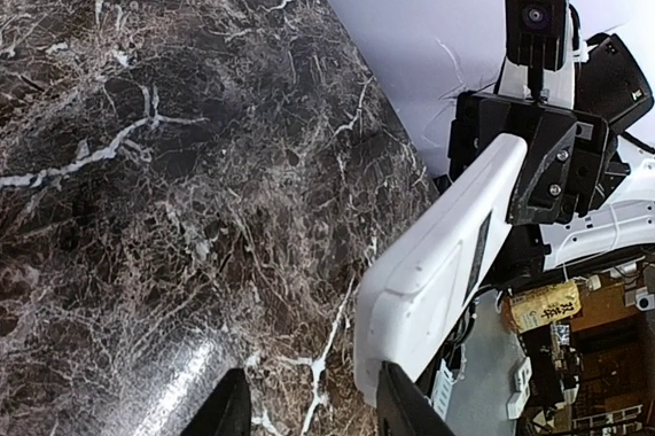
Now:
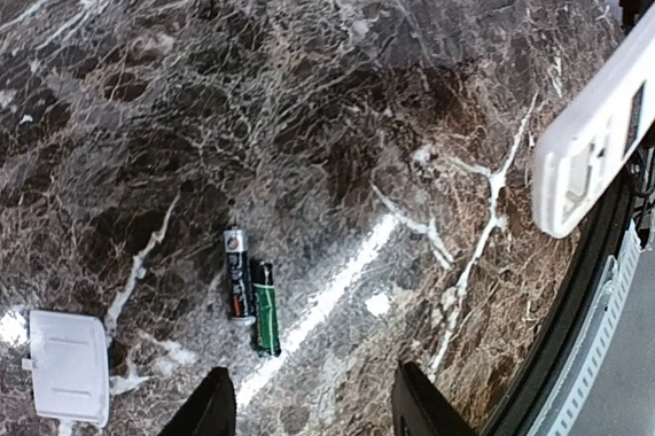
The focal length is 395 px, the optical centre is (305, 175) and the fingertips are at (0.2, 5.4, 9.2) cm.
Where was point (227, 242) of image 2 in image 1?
out of view
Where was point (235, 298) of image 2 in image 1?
out of view
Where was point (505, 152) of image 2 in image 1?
[324, 339]
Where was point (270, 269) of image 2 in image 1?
out of view
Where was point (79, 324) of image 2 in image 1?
out of view
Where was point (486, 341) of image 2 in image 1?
out of view
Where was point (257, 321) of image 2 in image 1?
out of view
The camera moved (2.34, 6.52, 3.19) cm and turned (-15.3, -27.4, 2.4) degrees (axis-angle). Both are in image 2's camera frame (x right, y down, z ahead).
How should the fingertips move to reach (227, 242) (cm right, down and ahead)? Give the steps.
Match in image 1: out of view, so can't triangulate
Depth: about 16.2 cm
Right of the camera = (x - centre x) * depth / focal length = (227 - 305) * 16.2 / 395 = -3.2 cm
Down from the camera = (y - centre y) * depth / focal length = (242 - 175) * 16.2 / 395 = 2.7 cm
From the fingertips = (right, down, depth) - fingertips = (-3.2, 2.7, 16.2) - (0.2, 5.4, 9.2) = (-3.4, -2.7, 7.0) cm
Would the fingertips close on that exact spot? no
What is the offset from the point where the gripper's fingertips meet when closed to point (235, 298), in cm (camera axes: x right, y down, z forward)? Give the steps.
Match in image 1: out of view, so can't triangulate
Depth: about 15.9 cm
Right of the camera: about -3.0 cm
Down from the camera: about 5.2 cm
From the fingertips = (right, down, depth) - fingertips = (-3.0, 5.2, 15.9) - (0.2, 5.4, 9.2) = (-3.2, -0.2, 6.7) cm
Would the fingertips close on that exact spot? no
